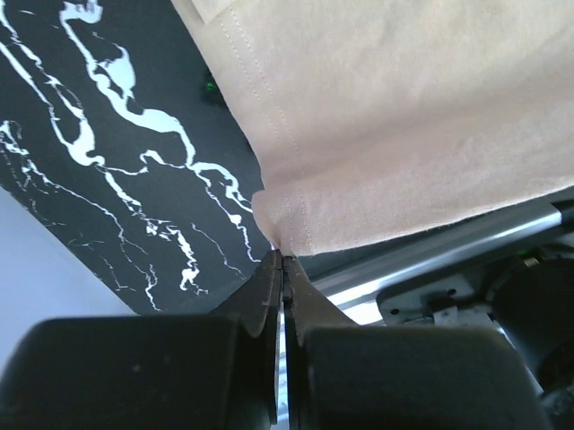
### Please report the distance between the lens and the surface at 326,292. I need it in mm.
246 millimetres from the camera.

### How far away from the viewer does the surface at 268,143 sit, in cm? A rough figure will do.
The depth is 18 centimetres.

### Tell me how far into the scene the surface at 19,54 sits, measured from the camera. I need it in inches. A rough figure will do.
6 inches.

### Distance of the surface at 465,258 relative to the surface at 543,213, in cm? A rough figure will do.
Estimated: 5 centimetres.

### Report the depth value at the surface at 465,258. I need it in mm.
Roughly 233 millimetres from the viewpoint.

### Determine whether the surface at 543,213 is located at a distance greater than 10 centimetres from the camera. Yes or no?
Yes

